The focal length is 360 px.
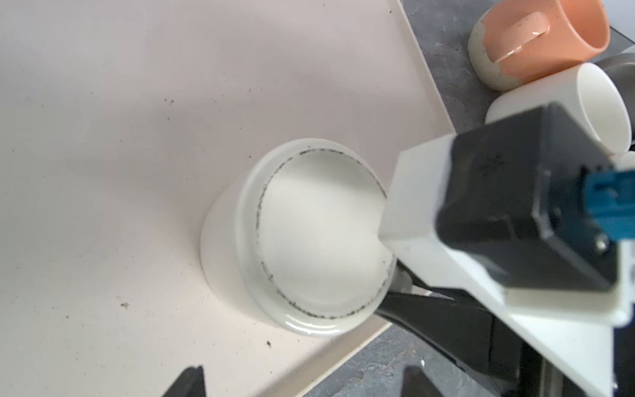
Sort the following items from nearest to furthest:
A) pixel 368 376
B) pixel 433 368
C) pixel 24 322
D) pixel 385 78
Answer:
pixel 24 322 < pixel 368 376 < pixel 433 368 < pixel 385 78

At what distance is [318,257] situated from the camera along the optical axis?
155 mm

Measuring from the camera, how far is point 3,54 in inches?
7.03

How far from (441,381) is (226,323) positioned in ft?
0.566

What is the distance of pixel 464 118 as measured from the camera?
1.185ft

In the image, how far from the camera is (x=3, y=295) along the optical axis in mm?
163

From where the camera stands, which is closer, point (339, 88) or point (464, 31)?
point (339, 88)

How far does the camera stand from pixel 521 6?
327 millimetres

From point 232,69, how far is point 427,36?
21.8 centimetres

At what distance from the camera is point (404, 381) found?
3.65 inches

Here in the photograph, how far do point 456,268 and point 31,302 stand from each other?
18.8 cm

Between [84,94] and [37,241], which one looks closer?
[37,241]

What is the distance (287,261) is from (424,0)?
0.335 m

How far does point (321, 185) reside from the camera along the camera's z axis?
16.2 cm

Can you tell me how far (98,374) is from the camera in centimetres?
17.6

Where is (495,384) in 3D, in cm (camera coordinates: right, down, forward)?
(7.0, 6.8, 14.9)

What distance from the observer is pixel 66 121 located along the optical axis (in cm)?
18.8

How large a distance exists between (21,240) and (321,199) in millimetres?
147

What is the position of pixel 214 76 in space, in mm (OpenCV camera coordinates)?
(-70, -77, 235)

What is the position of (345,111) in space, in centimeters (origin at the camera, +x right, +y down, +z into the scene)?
(2.2, -6.6, 28.5)

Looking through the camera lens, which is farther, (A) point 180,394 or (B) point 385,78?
(B) point 385,78

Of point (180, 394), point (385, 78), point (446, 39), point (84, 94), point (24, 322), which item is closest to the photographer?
point (180, 394)

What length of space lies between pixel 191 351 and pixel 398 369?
5.80 inches
